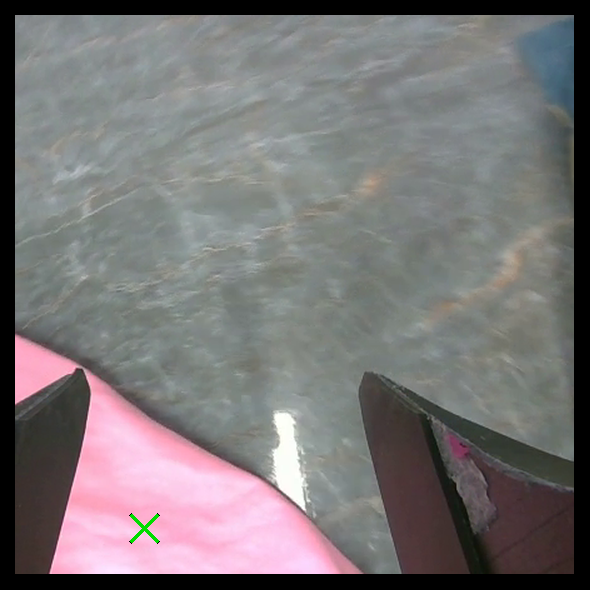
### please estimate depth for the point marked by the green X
Around 282 millimeters.

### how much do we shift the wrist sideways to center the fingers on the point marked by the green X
Looks like 47 millimeters left.

